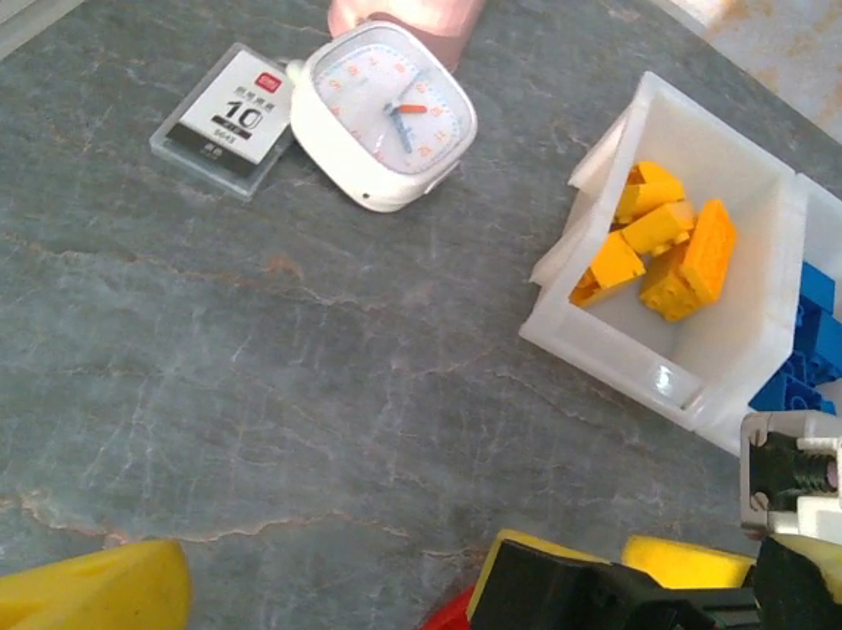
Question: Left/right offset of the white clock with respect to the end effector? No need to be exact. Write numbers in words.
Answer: left five centimetres

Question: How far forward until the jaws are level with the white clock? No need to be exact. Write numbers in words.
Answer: twenty-eight centimetres

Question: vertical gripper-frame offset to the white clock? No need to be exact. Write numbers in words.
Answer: up five centimetres

